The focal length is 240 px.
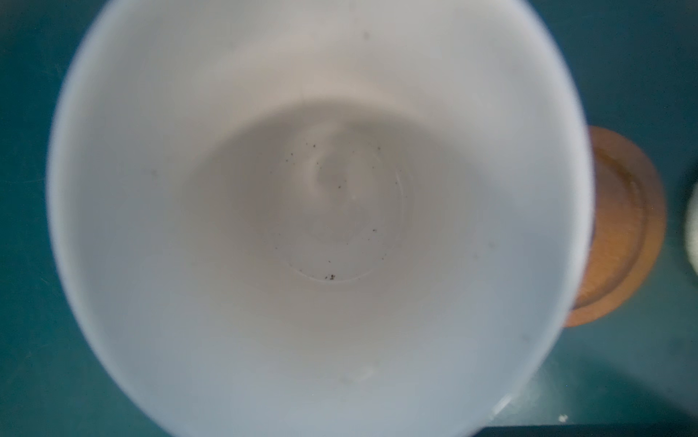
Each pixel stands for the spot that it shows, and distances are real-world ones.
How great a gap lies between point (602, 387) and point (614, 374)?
0.01m

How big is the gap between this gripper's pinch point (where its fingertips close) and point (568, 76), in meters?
0.19

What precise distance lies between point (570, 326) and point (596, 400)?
64 millimetres

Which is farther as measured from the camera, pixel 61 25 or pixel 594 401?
pixel 594 401

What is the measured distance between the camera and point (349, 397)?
69mm

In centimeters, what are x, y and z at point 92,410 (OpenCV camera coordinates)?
(-18.8, 11.7, 18.1)

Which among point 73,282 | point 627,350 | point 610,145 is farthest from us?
point 627,350

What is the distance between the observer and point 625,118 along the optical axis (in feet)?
0.46

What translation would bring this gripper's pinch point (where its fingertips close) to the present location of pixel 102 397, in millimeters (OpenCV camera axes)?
(-178, 56, 85)

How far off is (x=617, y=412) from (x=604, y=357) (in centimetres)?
4.1

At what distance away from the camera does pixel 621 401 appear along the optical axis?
0.17 meters

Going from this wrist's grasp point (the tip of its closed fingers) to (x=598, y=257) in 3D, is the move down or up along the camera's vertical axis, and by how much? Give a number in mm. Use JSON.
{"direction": "up", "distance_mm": 42}

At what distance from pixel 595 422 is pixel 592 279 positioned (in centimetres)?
10.2

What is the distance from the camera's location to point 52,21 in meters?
0.14

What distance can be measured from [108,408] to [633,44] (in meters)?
0.40

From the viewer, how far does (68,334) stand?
6.80 inches

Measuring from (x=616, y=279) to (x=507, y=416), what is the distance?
107 millimetres

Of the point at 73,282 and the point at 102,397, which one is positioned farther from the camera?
the point at 102,397

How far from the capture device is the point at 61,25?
0.472 feet

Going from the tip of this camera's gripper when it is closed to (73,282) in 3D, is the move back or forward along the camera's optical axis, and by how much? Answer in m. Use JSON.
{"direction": "back", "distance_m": 0.046}

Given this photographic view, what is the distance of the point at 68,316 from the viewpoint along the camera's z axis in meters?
0.17

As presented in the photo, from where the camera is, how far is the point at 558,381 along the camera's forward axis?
0.539 feet

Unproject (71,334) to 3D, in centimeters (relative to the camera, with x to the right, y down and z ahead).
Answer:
(-19.3, 6.0, 17.2)

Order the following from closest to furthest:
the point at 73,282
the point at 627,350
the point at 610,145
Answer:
the point at 73,282
the point at 610,145
the point at 627,350

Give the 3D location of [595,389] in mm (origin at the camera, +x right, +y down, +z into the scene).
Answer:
(170, 93, 164)

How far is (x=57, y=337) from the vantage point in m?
0.17
